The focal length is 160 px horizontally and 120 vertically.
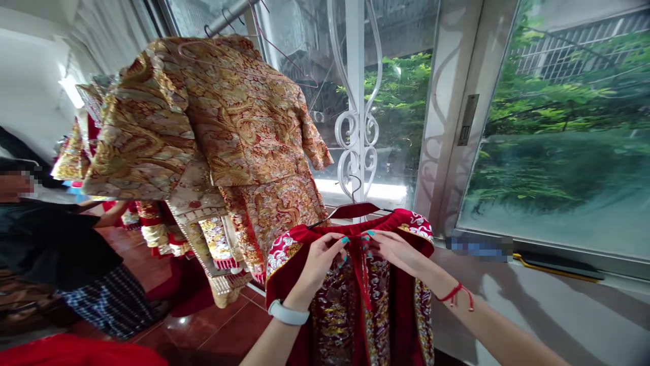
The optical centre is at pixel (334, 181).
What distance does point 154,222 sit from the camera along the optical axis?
53.2cm

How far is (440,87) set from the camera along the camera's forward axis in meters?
0.479

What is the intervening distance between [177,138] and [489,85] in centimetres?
79.1

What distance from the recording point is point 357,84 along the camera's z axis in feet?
1.052

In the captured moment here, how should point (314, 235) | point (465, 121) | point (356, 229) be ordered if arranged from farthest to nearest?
point (465, 121) → point (356, 229) → point (314, 235)

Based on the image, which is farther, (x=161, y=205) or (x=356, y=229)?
(x=161, y=205)

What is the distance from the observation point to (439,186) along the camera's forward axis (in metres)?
0.607

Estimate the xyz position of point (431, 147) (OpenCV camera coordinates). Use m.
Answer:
(0.338, -0.156, 0.567)

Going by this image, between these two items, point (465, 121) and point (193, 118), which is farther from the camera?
point (465, 121)

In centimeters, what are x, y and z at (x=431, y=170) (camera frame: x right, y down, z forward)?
(35.7, -5.2, 59.5)

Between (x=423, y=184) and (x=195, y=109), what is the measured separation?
74.2cm

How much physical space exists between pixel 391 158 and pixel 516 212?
1.595ft

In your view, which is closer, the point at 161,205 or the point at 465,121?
the point at 465,121

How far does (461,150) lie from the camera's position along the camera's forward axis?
0.530 meters

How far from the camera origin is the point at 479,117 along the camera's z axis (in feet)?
1.546

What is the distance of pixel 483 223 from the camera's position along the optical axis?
62.0 cm

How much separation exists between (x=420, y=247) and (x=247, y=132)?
0.619 metres

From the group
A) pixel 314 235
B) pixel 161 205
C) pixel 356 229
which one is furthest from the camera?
pixel 161 205

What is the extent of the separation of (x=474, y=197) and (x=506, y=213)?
1.726 metres

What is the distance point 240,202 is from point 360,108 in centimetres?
46.8

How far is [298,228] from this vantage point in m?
0.357

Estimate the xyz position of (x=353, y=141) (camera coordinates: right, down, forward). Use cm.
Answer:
(4.2, -11.3, 35.0)

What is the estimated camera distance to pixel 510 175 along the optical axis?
1967 mm
